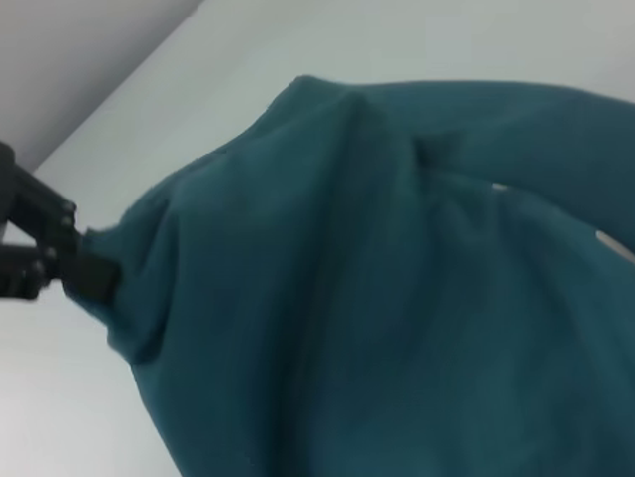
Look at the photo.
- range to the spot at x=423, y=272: 336 mm
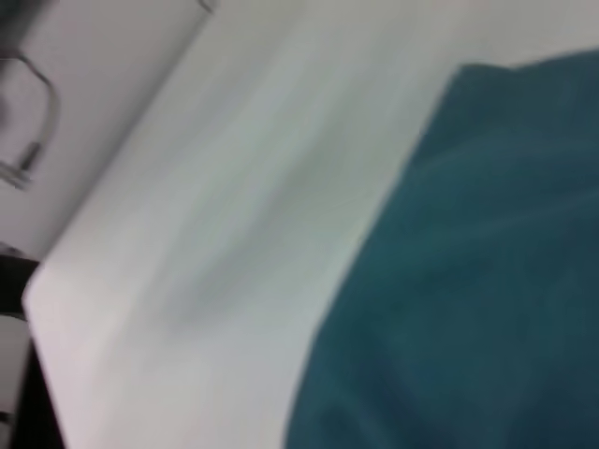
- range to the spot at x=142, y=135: 685 mm
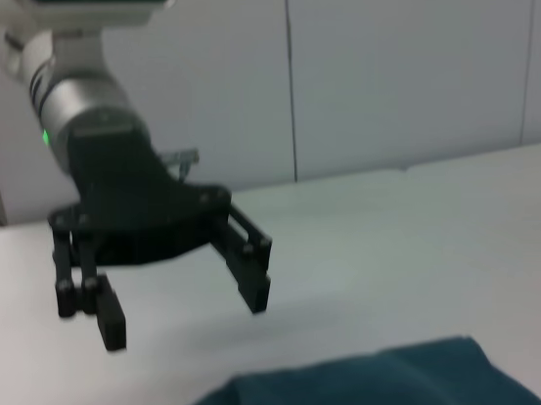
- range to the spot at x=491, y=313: 496 mm
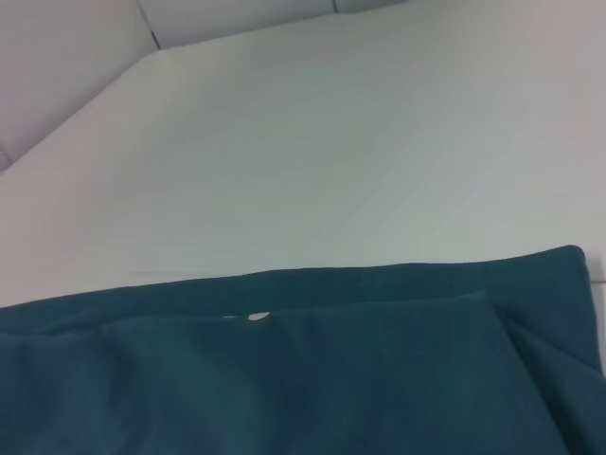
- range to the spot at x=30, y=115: 883 mm
